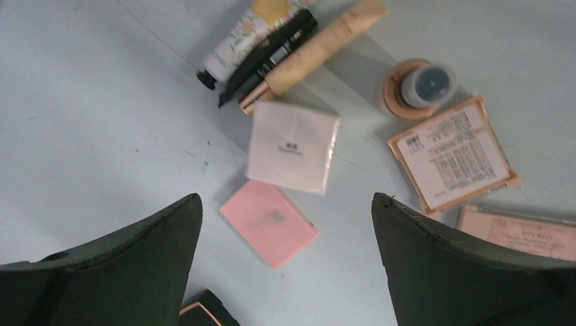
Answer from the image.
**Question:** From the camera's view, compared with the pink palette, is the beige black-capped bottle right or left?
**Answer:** Right

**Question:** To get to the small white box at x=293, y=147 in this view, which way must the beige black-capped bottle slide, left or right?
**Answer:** Left

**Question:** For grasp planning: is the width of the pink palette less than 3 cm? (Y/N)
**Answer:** N

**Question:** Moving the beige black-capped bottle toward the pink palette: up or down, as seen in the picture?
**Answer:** Down

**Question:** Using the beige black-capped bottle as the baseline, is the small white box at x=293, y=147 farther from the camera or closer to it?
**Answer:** Farther

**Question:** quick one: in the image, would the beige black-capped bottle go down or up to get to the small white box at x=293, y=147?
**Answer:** Down

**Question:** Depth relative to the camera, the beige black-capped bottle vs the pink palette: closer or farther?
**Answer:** Closer

